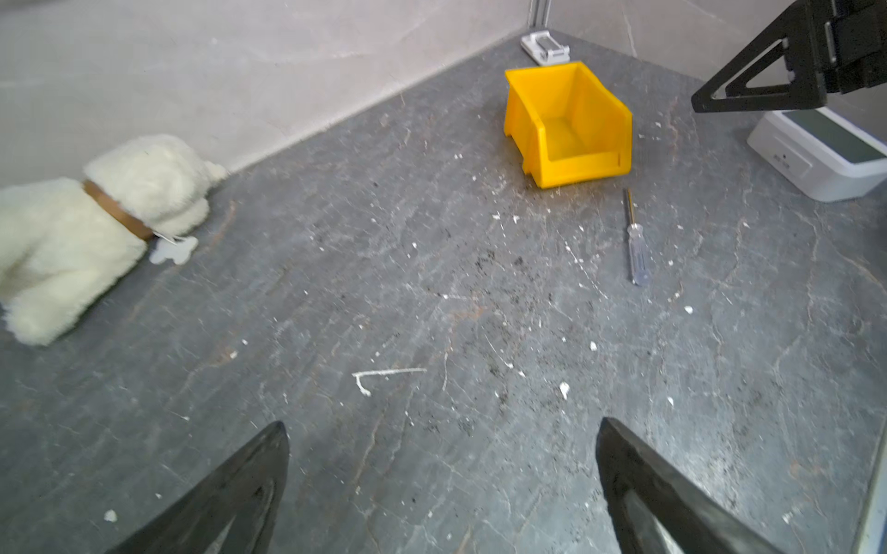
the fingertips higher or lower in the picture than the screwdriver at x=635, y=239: Lower
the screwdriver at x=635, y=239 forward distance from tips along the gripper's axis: 0.29 meters
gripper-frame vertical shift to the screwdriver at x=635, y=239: Down: 0.05 meters
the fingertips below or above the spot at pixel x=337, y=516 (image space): Above
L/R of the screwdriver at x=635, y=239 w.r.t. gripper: Right
